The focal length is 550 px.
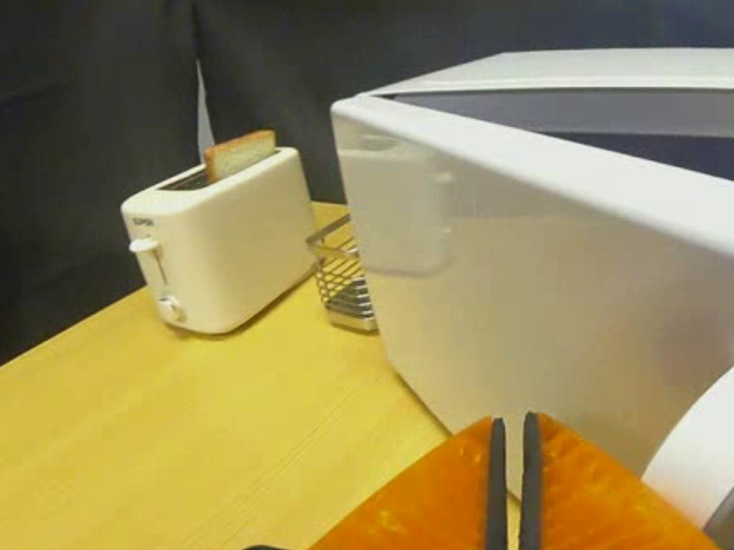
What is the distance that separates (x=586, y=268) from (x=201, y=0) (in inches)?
41.18

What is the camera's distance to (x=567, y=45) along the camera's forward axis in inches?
21.77

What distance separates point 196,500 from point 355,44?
701mm

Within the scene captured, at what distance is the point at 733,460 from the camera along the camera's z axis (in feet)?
0.289

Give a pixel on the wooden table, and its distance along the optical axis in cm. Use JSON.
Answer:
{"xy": [152, 453], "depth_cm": 42.0}

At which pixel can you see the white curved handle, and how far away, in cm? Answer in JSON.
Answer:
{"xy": [729, 445], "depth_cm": 9.0}

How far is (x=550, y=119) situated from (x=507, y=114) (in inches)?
0.99

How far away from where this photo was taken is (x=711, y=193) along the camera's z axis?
109mm

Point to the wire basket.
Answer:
[341,273]

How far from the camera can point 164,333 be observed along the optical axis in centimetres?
59.9

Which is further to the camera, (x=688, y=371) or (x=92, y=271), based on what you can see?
(x=92, y=271)

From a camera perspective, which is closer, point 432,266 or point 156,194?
point 432,266

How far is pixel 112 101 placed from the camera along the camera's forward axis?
0.869 meters

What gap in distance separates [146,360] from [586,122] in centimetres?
50.9

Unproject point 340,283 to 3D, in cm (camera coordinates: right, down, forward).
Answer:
(-2.7, 1.0, 55.2)

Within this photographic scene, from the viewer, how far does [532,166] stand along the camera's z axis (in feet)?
0.507

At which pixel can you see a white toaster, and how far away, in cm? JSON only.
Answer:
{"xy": [219, 239], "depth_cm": 53.5}

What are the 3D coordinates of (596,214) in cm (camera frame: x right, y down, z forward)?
(5.8, -1.7, 13.1)

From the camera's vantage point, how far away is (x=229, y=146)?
55.9 centimetres

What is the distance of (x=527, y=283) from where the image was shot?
17.6 cm
